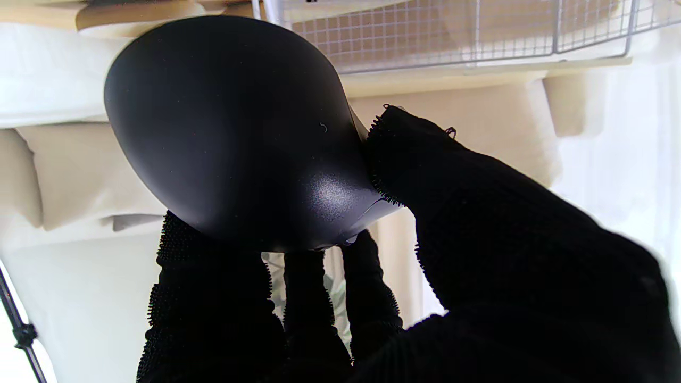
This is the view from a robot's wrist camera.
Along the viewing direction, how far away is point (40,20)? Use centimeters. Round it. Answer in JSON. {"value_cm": 45}
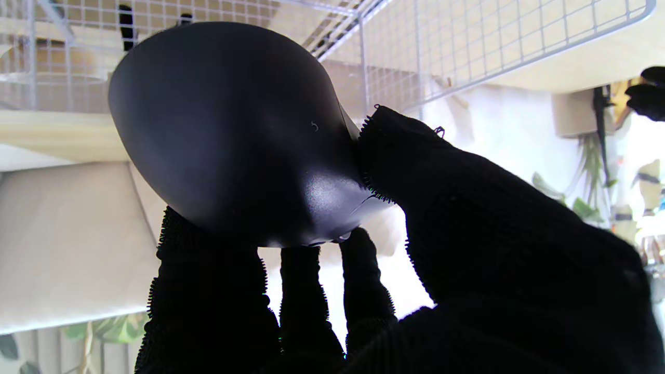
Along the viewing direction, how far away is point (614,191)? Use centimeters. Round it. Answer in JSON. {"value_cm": 83}
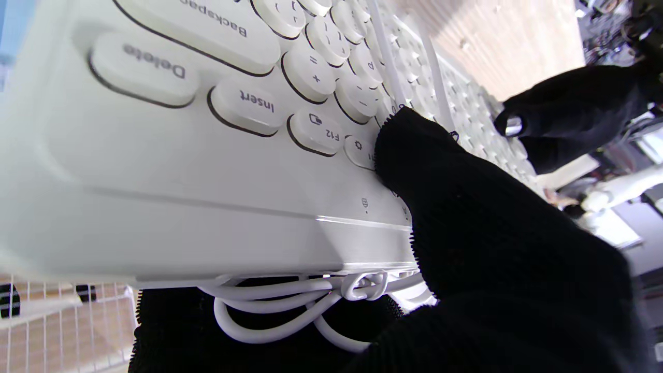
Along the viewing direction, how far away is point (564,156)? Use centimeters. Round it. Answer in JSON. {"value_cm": 24}
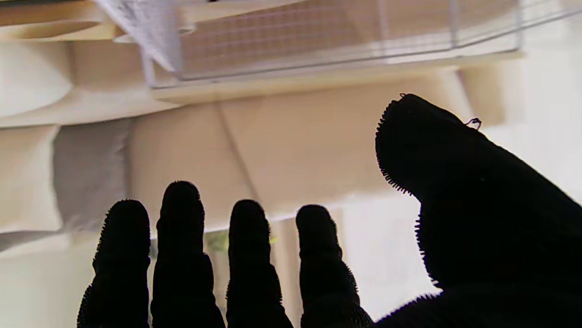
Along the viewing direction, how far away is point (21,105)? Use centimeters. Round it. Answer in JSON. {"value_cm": 48}
